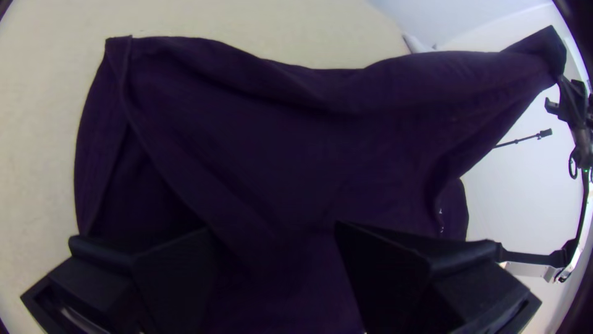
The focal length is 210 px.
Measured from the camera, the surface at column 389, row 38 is 0.357 m away.
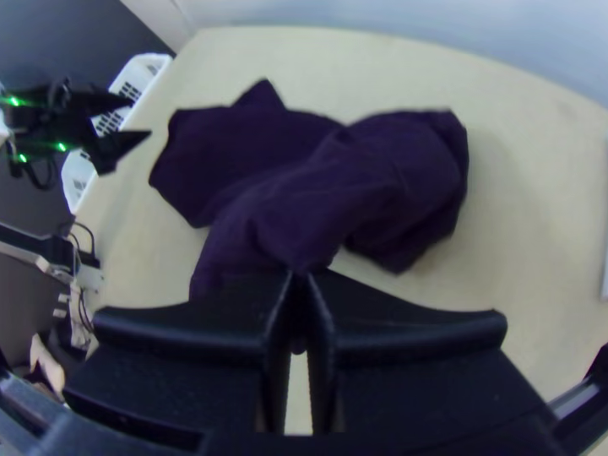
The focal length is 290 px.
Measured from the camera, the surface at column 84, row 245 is 0.592 m away.
